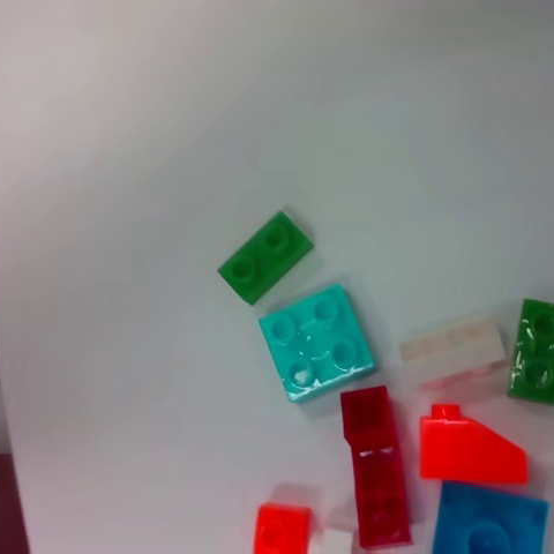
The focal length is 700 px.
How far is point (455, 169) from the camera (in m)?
0.246
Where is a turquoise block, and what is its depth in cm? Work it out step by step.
Location: (317, 342)
Edges: (273, 363), (361, 324)
Span in pixels = sqrt((361 - 273)^2 + (363 - 324)^2) = 96 px
True span ≈ 3.2 cm
Depth = focal length * true span / span in pixels = 700 * 3.2 / 96 = 23.3 cm
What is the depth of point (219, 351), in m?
0.249
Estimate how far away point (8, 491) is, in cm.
63.9
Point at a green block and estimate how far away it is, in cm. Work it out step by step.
Location: (267, 257)
Edges: (233, 289), (298, 227)
Span in pixels = sqrt((298 - 233)^2 + (289 - 227)^2) = 90 px
True span ≈ 3.1 cm
Depth = focal length * true span / span in pixels = 700 * 3.1 / 90 = 24.1 cm
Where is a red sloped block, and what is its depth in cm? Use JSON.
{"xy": [470, 446], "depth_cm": 21.5}
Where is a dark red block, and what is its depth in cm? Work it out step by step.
Location: (375, 465)
Edges: (353, 471), (401, 464)
Span in pixels = sqrt((401 - 353)^2 + (471 - 464)^2) = 49 px
True span ≈ 1.5 cm
Depth = focal length * true span / span in pixels = 700 * 1.5 / 49 = 21.4 cm
